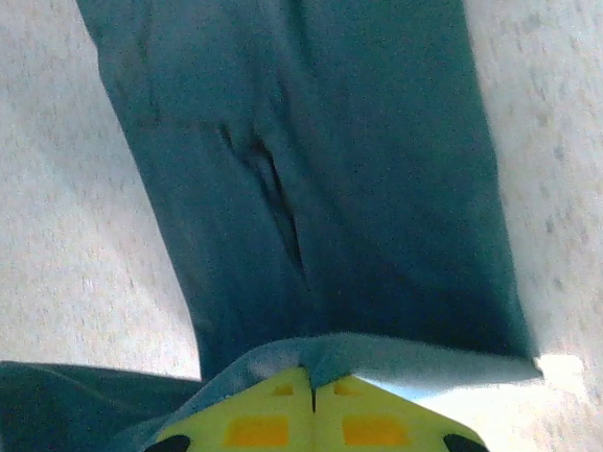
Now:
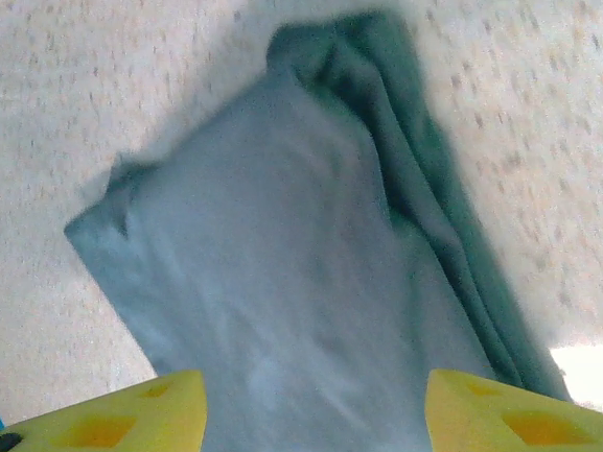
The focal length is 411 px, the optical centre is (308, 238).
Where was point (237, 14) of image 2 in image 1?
out of view
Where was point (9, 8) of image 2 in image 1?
out of view
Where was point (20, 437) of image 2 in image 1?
on the gripper
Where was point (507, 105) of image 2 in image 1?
out of view
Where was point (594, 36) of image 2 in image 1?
out of view
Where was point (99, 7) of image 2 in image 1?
out of view
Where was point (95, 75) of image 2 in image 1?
out of view
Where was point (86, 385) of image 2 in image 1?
[57, 282]
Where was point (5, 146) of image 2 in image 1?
[16, 5]
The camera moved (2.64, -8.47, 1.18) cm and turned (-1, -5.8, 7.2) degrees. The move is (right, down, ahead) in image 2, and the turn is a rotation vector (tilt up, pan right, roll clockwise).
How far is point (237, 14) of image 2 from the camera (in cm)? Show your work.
Match in image 1: out of view, so can't triangulate
Depth ~ 18.9 cm
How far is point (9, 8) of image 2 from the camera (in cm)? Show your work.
Match in image 1: out of view, so can't triangulate
Depth ~ 26.0 cm
